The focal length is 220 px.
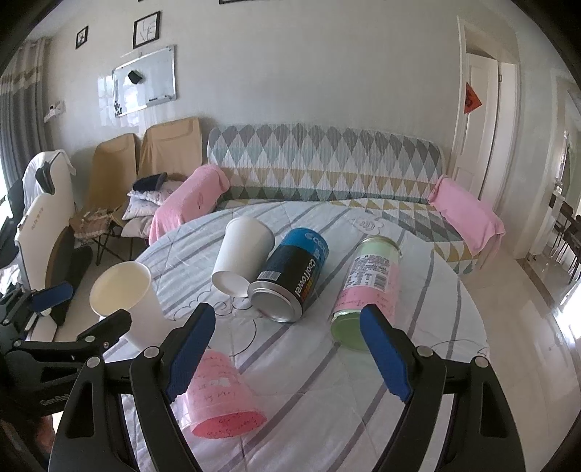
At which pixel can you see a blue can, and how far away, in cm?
(292, 271), 22.8 cm

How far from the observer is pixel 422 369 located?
62 millimetres

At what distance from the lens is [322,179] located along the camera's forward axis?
125.1 cm

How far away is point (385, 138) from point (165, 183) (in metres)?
1.412

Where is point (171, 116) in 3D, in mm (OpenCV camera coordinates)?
(-786, -907, 1186)

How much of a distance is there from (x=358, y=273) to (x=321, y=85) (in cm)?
136.2

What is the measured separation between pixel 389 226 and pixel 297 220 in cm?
17.9

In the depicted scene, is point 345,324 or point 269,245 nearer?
point 345,324

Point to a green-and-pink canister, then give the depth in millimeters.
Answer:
[367, 291], 196 millimeters

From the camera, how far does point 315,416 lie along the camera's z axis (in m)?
0.155

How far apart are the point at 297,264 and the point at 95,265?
6.080 ft

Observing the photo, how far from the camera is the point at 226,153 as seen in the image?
3.894ft

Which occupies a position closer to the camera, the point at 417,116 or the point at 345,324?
the point at 345,324

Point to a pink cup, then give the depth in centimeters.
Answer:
(218, 399), 12.1 centimeters

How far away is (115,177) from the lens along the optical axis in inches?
50.99

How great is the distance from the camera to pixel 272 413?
157mm

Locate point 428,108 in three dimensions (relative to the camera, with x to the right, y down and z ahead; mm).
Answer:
(1007, -1002, 1115)

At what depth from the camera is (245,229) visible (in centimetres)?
27.8

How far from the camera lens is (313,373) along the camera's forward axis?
190mm

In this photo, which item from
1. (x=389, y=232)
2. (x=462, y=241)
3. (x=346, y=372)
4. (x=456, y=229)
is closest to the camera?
(x=346, y=372)
